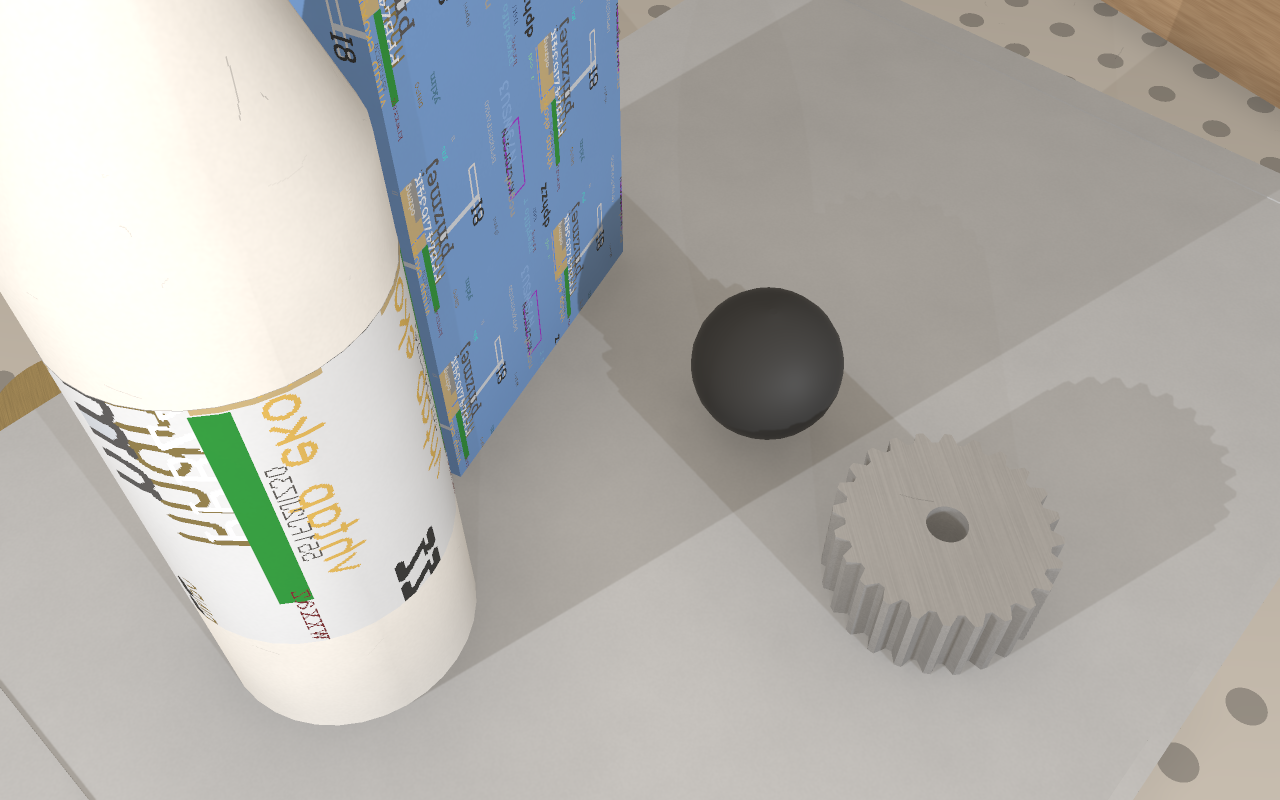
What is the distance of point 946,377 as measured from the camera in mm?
327

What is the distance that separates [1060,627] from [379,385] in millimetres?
176

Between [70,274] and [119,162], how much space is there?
1.8cm

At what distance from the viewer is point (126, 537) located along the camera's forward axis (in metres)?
0.295

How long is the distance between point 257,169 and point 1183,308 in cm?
28.4

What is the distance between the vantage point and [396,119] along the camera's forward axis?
0.718ft

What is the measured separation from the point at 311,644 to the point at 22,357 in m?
0.574

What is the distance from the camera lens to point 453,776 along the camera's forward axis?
0.256 metres

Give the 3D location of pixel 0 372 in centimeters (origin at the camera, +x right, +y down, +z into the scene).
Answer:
(-38.7, -1.7, 70.2)

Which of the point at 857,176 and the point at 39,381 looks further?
the point at 39,381

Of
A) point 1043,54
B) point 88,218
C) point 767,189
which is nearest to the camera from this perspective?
point 88,218

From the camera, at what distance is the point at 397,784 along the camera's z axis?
254 millimetres

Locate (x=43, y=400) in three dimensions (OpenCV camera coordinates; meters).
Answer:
(-0.281, 0.000, 0.546)

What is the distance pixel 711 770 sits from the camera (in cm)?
25.6

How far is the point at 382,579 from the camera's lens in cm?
22.7

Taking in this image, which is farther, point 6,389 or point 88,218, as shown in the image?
point 6,389

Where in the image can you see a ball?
(767,363)

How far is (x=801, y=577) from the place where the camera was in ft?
0.941
